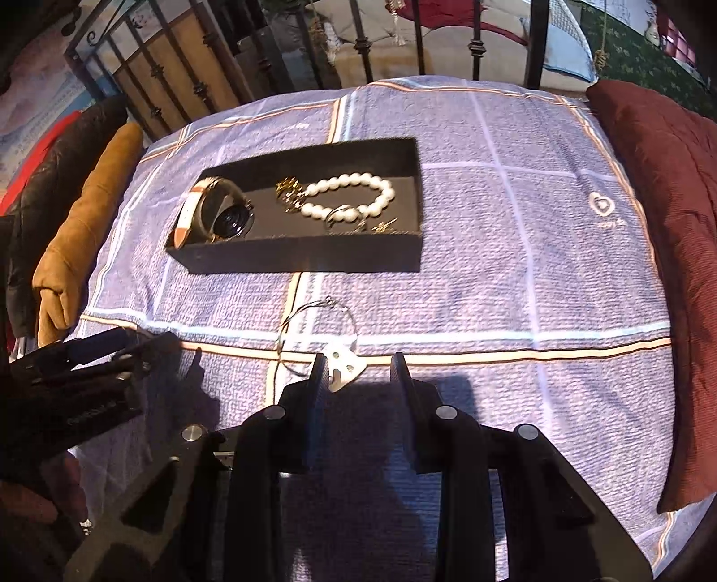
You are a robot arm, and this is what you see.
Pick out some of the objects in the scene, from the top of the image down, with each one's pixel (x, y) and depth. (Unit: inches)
1. wristwatch: [214, 209]; 9.5 in
2. black open box: [277, 240]; 6.4 in

